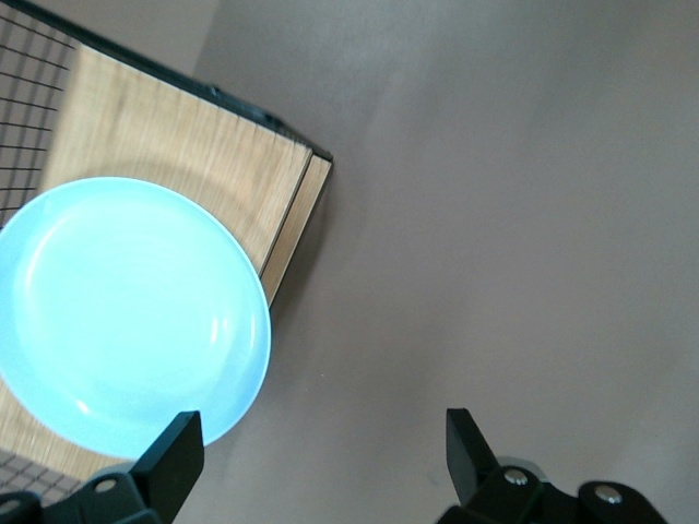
> Tell me how far into the scene the surface at (371, 289) sits, measured from the camera. (Unit: millimetres) A rough figure will do. Digits only.
436
> Give the pixel coordinates of a pale blue plate. It may not be in the frame, in which case answer 'none'.
(132, 317)
